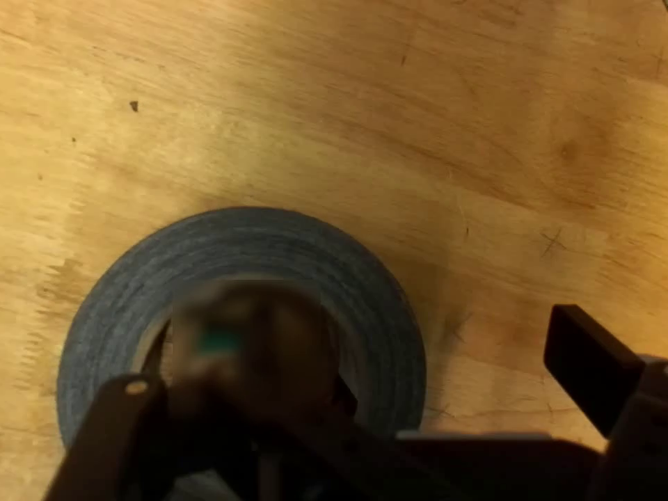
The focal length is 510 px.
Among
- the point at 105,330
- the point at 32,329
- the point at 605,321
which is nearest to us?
the point at 105,330

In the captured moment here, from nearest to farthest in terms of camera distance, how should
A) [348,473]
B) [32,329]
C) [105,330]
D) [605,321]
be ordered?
[348,473], [105,330], [32,329], [605,321]

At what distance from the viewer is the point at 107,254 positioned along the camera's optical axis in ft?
0.693

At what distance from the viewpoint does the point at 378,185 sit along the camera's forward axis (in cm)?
23.1

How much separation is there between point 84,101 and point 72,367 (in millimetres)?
107

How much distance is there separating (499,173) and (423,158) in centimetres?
3.8

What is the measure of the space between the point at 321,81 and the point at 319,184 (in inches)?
1.75

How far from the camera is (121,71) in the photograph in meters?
0.207

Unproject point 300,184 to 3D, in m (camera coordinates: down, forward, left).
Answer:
(-0.029, 0.224, 0.015)

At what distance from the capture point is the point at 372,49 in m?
0.226

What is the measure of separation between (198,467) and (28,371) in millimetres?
136

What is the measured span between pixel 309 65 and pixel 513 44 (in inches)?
3.77

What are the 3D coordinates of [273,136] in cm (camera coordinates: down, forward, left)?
(-4.9, 22.1, 2.7)

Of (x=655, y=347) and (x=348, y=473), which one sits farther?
(x=655, y=347)

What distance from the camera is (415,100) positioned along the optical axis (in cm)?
23.1

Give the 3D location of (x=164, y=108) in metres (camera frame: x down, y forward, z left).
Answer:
(-0.059, 0.212, 0.071)

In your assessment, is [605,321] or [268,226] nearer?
[268,226]

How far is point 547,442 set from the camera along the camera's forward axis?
0.097 meters

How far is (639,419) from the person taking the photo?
0.307ft

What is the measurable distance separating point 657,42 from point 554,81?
57mm

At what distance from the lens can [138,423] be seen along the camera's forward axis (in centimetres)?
9.5

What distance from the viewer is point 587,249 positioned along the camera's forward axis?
25.2cm

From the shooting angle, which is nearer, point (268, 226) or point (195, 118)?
point (268, 226)
